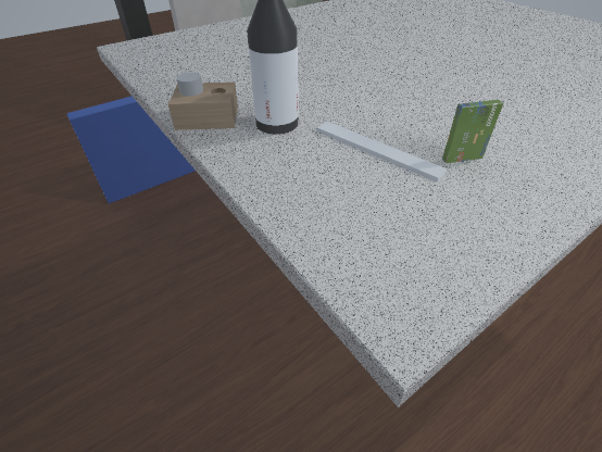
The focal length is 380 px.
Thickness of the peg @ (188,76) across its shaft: 3.4 cm
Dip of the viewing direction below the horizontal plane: 45°
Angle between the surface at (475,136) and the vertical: 0°
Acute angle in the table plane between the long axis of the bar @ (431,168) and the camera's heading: 49°
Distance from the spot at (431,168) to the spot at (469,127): 6.6 cm
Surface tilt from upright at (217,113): 0°
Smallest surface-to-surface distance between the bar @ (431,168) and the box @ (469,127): 1.8 cm
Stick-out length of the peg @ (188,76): 2.2 cm
